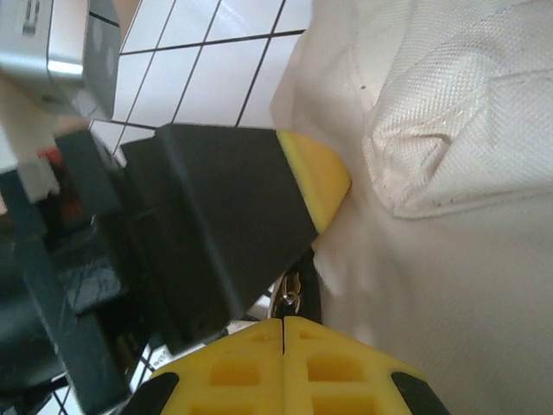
Depth reading at the point at x=327, y=375? Answer: 7.2 cm
What distance separates the point at x=79, y=66 from the point at x=257, y=71? Answer: 20.7 cm
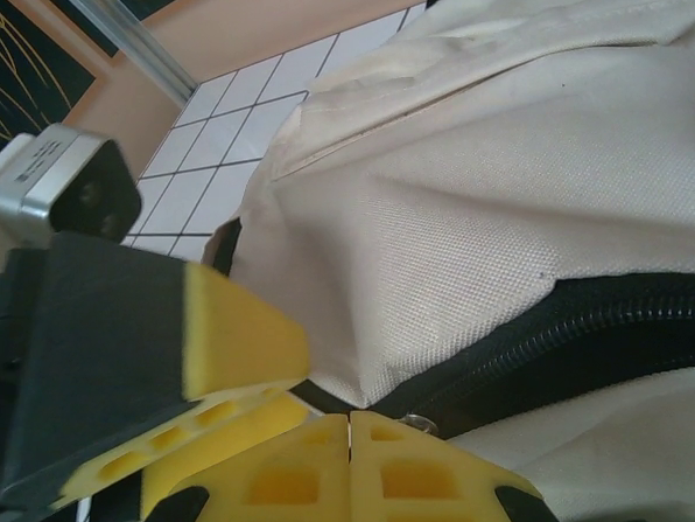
Depth reading at the point at x=336, y=102? Answer: 26.3 cm
What distance separates the point at x=518, y=304 from the point at x=430, y=306? Answer: 2.5 cm
